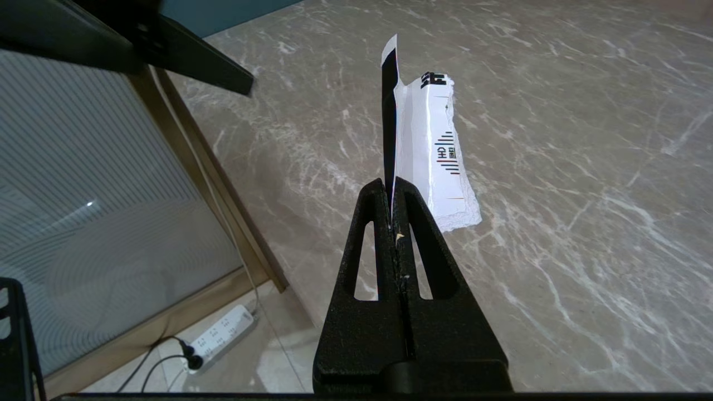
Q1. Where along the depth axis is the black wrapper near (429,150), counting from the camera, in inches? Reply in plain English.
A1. The image puts the black wrapper near (429,150) at a depth of 4.5 in.

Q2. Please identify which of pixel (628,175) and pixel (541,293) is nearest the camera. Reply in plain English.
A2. Measured from the camera, the closer of pixel (628,175) and pixel (541,293) is pixel (541,293).

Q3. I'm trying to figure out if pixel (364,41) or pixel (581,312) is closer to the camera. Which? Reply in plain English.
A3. Pixel (364,41) and pixel (581,312) differ in depth, and the closer of them is pixel (581,312).

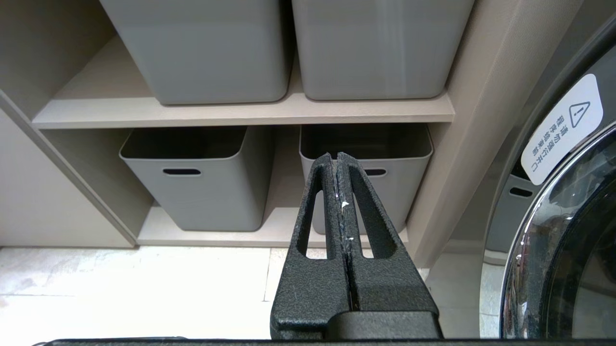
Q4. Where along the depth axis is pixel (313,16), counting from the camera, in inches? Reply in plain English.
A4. The image puts pixel (313,16) at a depth of 15.8 in.

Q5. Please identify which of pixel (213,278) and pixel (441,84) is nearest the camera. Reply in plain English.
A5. Measured from the camera, the closer of pixel (213,278) and pixel (441,84) is pixel (441,84).

